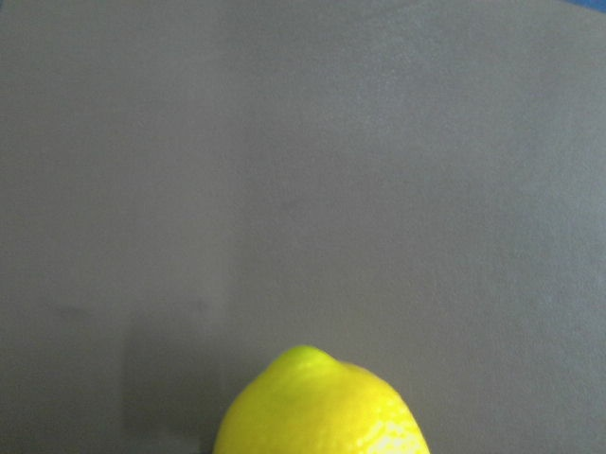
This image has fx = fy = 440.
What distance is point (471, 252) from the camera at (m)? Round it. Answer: Point (471, 252) sits about 0.16 m away.
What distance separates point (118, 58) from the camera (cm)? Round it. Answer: 17 cm, roughly.
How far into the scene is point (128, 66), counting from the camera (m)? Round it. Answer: 0.17 m or so.
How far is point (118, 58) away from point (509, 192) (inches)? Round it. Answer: About 6 in.
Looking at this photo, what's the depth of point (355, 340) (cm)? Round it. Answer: Somewhere near 16 cm.
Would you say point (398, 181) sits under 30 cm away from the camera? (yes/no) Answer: yes
